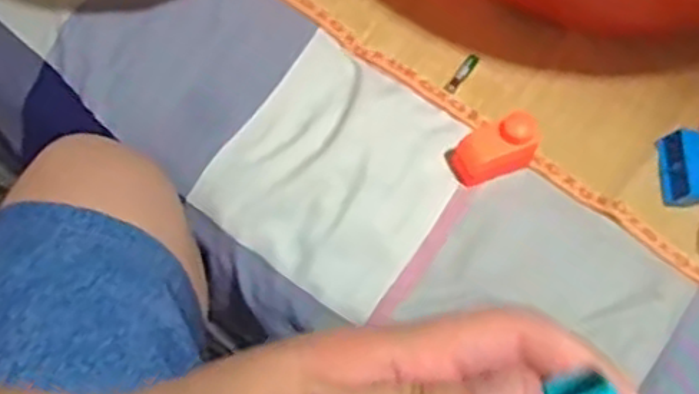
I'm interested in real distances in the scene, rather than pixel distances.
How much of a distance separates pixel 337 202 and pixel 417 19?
211mm

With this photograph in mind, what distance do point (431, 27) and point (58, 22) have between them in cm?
33.4

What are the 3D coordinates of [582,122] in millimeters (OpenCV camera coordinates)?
(201, -64, 727)

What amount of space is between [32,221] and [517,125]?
1.202 ft

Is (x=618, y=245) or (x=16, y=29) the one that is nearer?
(x=618, y=245)

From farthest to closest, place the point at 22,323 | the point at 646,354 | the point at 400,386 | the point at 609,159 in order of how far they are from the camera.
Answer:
the point at 609,159, the point at 646,354, the point at 22,323, the point at 400,386

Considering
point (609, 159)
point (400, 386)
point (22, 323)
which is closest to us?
point (400, 386)

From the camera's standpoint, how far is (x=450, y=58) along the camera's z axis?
750 millimetres

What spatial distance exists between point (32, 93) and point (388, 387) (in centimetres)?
63.8

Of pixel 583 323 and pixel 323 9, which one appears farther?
pixel 323 9

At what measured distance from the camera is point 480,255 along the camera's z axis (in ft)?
2.21

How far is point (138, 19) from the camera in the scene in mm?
764

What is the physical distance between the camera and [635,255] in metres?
0.67

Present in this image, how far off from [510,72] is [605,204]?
0.474ft

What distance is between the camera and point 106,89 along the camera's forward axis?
0.76 metres

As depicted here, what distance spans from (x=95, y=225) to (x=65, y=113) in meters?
0.20

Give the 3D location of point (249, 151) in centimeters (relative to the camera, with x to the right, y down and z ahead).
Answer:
(-8.3, -3.8, 71.3)

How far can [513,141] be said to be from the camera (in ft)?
2.17

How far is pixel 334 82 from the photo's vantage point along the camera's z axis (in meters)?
0.72

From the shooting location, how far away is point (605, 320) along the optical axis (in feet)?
2.14

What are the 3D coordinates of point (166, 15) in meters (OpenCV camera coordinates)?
(-0.161, -0.161, 0.762)

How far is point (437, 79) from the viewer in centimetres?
73.8
